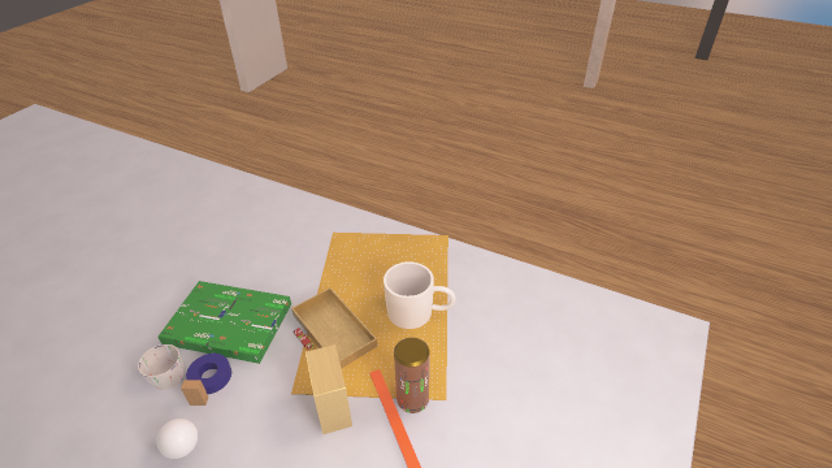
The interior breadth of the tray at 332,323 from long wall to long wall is 0.080 m.
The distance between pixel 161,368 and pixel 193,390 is 0.122 m.
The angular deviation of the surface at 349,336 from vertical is 90°.
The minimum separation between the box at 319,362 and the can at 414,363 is 0.078 m.
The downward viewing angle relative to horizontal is 41°.
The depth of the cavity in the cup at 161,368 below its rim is 0.044 m.
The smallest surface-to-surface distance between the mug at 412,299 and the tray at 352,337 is 0.051 m.
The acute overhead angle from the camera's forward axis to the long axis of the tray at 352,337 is 37°.
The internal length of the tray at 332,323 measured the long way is 0.154 m.
